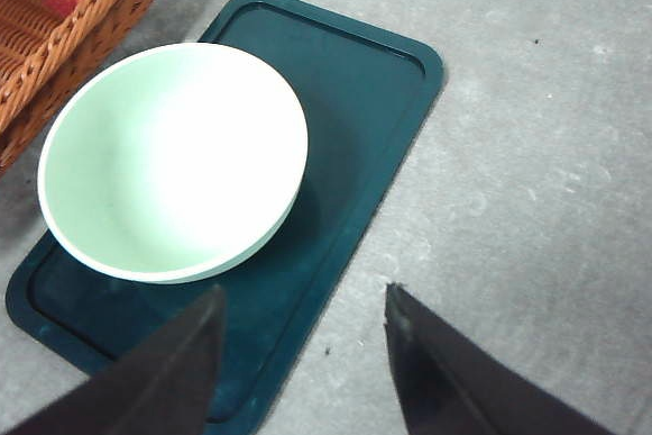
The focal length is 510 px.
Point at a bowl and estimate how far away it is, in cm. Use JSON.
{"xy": [172, 165], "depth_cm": 30.1}
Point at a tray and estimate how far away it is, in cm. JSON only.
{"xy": [366, 83], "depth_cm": 32.6}
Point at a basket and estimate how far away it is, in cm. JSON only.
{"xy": [35, 64], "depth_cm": 28.1}
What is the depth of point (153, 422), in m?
0.08
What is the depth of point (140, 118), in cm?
29.3
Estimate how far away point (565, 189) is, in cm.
28.7
